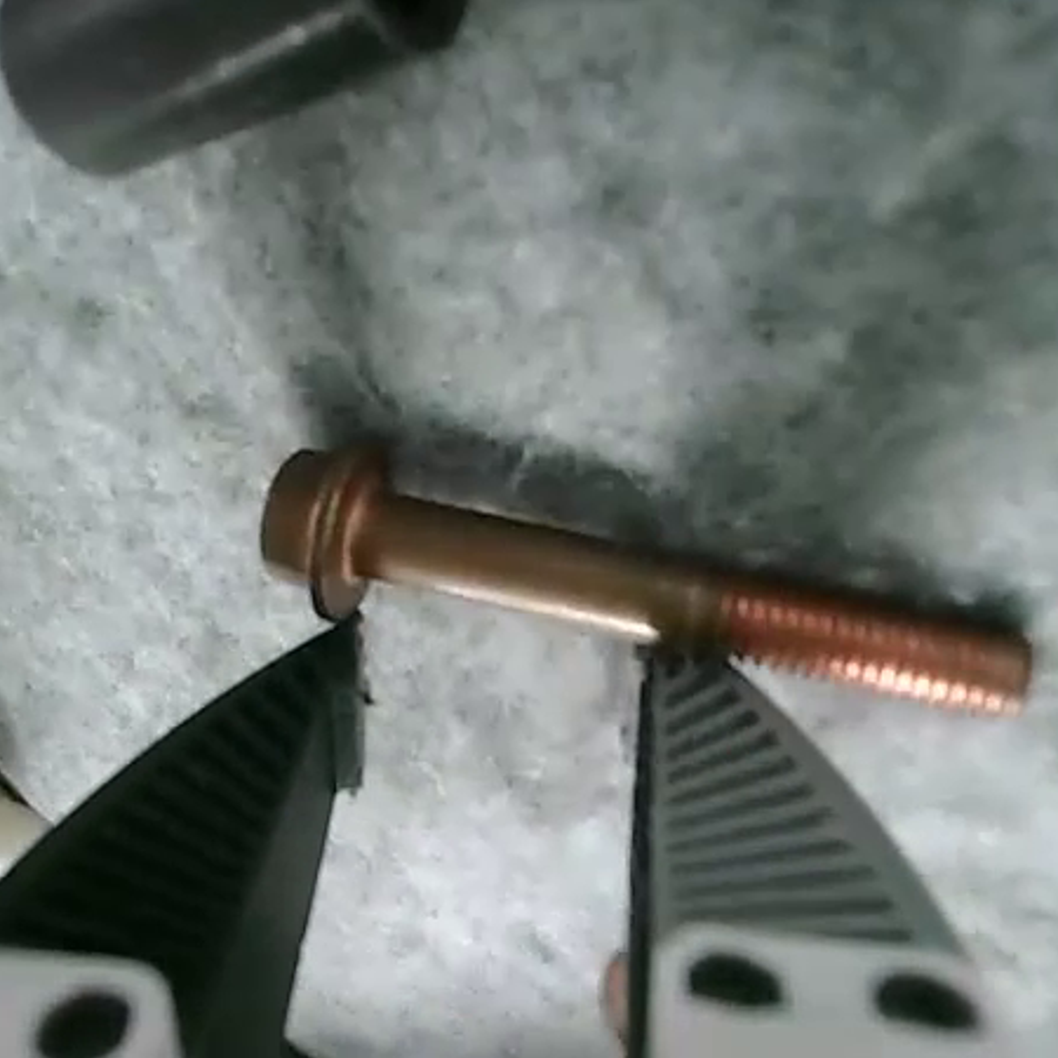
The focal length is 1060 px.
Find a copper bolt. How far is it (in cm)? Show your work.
Location: (581, 574)
Edges: (262, 517), (999, 626)
Apparent size = √((999 − 262)² + (626 − 517)²) = 745 px
Physical size ≈ 8.3 cm
Depth = focal length × physical size / apparent size = 1060 × 8.3 / 745 = 11.8 cm
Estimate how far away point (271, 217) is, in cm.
11.9
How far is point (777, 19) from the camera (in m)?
0.087
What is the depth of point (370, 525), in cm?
12.4
